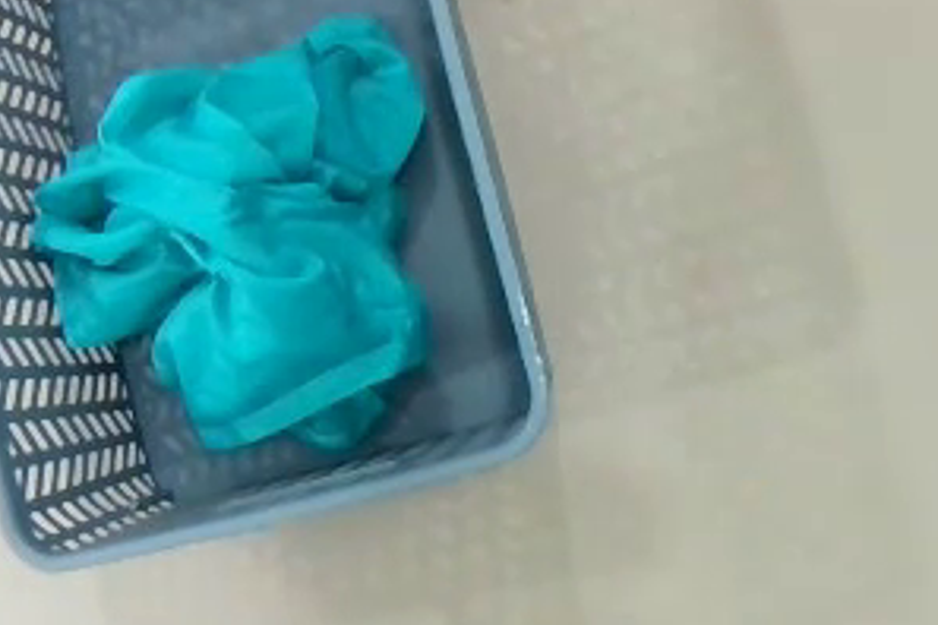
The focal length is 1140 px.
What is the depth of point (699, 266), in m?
0.513
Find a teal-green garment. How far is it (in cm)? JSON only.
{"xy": [228, 216], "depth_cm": 39.9}
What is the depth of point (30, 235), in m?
0.469
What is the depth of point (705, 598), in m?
0.515
